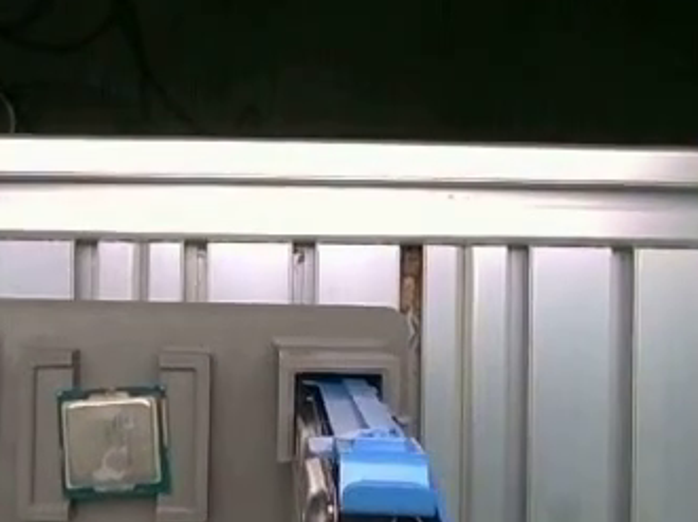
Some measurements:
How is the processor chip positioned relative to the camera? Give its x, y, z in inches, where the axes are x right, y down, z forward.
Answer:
(-2.8, 2.6, 11.2)
